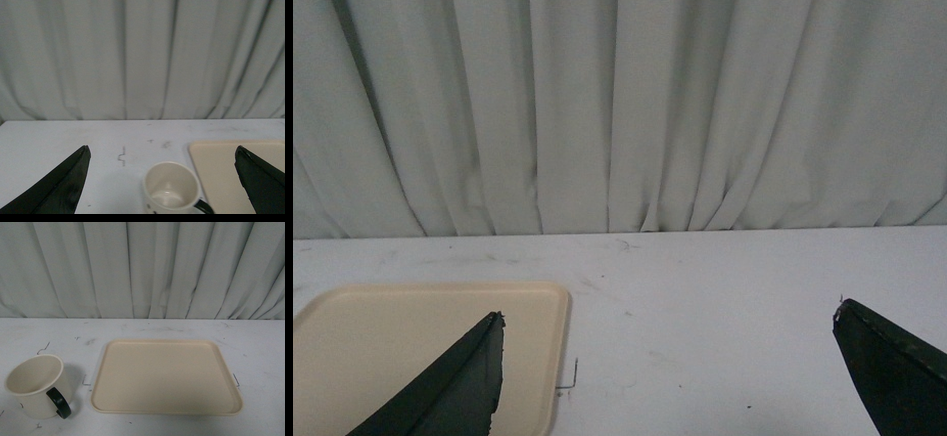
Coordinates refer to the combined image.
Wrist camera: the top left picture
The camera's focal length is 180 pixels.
The mug at [170, 188] is positioned to the gripper's right.
Ignoring sideways offset, the mug at [170, 188] is ahead of the fingertips along the approach axis by 16.4 cm.
In the tool frame, the up-or-down offset from the tool line to the mug at [170, 188] is 26.4 cm down.
